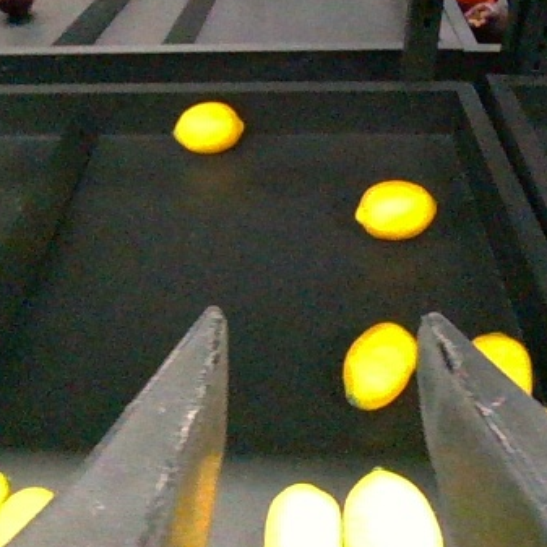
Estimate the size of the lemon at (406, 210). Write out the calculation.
Actual span ~ 8.9 cm
Edge pixels: (356, 210), (435, 210)
Span in pixels = 435 - 356 = 79 px
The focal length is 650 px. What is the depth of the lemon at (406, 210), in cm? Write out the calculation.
Distance from the camera = focal length * actual span / span in pixels = 650 * 8.9 / 79 = 73.2 cm
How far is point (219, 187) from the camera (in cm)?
82.9
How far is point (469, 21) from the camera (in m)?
1.071
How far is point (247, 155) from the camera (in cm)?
88.6
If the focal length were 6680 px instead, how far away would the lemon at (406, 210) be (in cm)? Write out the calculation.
Distance from the camera = focal length * actual span / span in pixels = 6680 * 8.9 / 79 = 752.6 cm
